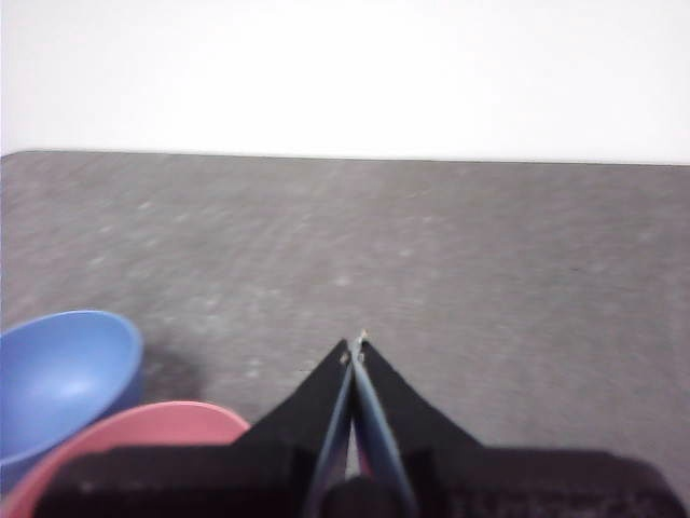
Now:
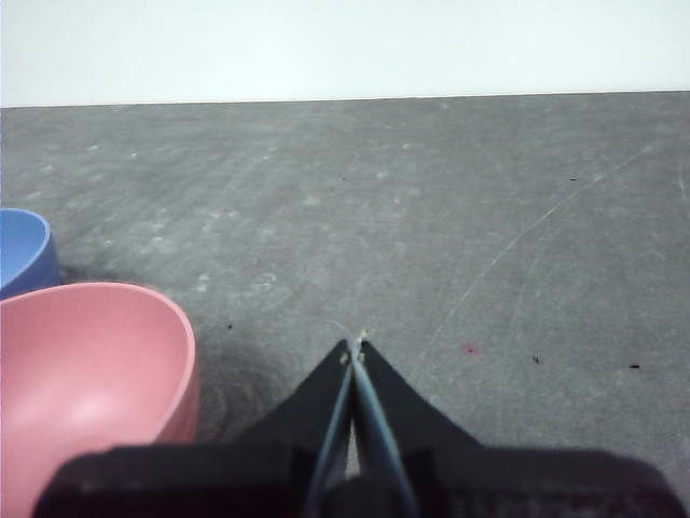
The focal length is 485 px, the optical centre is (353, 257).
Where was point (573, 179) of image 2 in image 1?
[575, 269]
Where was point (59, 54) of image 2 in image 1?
[108, 107]
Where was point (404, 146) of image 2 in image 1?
[426, 219]
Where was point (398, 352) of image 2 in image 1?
hidden
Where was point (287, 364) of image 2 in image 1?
hidden
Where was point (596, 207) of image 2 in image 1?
[595, 303]
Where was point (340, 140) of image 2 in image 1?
[367, 209]
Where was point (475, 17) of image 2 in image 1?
[494, 91]
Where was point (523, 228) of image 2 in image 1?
[529, 322]
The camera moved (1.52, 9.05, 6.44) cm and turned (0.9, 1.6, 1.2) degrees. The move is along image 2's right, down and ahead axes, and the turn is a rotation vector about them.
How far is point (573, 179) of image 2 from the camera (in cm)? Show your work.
In image 1: (575, 269)
Lens distortion: small
With the camera's turn undone = (575, 269) rotated by (-0.9, -1.6, -1.2) degrees = (559, 272)
Disparity in y = 272 − 179 = 93 px
Pixels from centre = 272 − 257 = 15 px
Depth = (focal length × move down − pixels from centre × move ahead) / disparity = (485 × 9.05 − 15 × 6.44) / 93 = (4389.25 − 96.6) / 93 = 4292.65 / 93 = 46.2 cm
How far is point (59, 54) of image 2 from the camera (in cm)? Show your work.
In image 1: (108, 107)
Lens distortion: small
With the camera's turn undone = (108, 107) rotated by (-0.9, -1.6, -1.2) degrees = (89, 119)
Disparity in y = 119 − 54 = 65 px
Pixels from centre = 119 − 257 = -138 px
Depth = (focal length × move down − pixels from centre × move ahead) / disparity = (485 × 9.05 − (-138) × 6.44) / 65 = (4389.25 − (-888.72)) / 65 = 5277.97 / 65 = 81.2 cm
